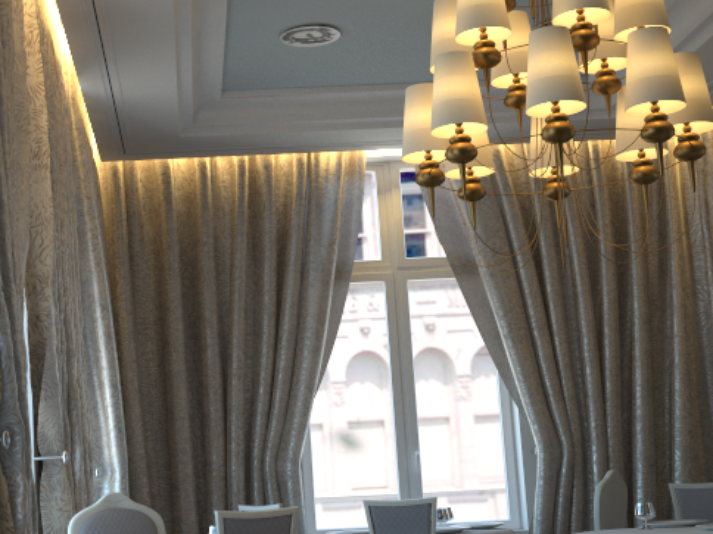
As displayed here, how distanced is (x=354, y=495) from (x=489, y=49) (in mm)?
12250

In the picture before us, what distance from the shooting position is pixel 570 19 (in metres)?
6.18

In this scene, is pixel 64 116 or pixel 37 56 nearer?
pixel 37 56

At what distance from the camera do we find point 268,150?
36.4 ft

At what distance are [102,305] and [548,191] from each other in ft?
12.2

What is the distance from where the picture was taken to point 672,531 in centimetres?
802

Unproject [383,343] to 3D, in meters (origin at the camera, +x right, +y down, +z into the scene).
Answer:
(0.36, 1.05, 18.06)

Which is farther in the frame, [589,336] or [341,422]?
[341,422]

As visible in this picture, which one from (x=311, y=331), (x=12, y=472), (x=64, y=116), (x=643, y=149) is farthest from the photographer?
(x=311, y=331)

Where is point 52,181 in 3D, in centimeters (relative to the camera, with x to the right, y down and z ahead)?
(-171, -48, 725)

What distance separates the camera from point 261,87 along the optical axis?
10.2 metres

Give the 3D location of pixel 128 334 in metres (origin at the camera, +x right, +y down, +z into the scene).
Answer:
(-1.90, 0.57, 10.76)

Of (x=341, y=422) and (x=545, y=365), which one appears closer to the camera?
(x=545, y=365)

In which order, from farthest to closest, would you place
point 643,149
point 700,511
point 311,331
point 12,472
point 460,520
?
point 460,520, point 311,331, point 700,511, point 643,149, point 12,472

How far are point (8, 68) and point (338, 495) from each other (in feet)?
42.3

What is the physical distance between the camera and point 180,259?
11.2 m

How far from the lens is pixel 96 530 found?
6.31 metres

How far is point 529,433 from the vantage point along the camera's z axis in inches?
445

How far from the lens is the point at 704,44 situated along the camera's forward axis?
9240mm

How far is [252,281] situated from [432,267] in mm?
1644

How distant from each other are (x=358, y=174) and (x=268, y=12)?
2.96 metres

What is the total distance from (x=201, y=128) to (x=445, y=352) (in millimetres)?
8370

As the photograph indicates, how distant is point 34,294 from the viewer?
698cm
